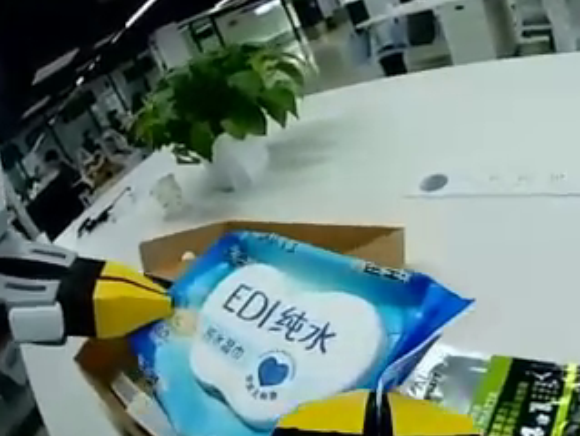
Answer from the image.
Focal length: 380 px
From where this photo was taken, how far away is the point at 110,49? 18.2 ft
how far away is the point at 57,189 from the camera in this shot 8.3 ft
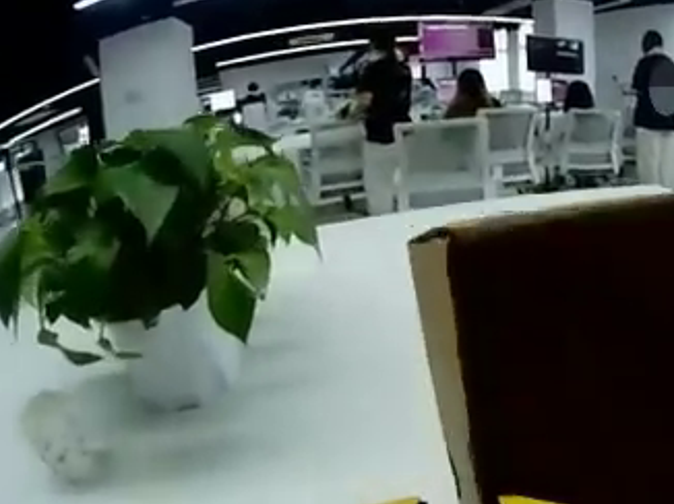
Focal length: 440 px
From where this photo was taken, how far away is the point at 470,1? 19.2 ft
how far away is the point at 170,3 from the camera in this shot 14.4 ft
